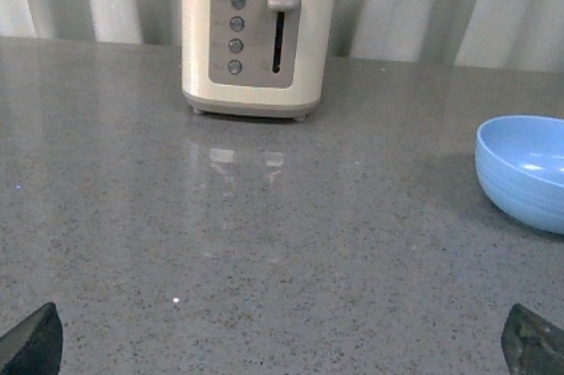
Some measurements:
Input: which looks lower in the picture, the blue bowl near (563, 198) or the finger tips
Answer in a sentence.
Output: In the picture, the finger tips appear lower than the blue bowl near (563, 198).
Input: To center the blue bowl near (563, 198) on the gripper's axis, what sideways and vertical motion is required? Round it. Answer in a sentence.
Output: Aligning the claw with the blue bowl near (563, 198) in the gripper's frame takes 0.22 meters to the right and 0.10 meters down.
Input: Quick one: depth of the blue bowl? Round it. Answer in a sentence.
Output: In camera coordinates, the blue bowl has a depth of 0.36 meters.
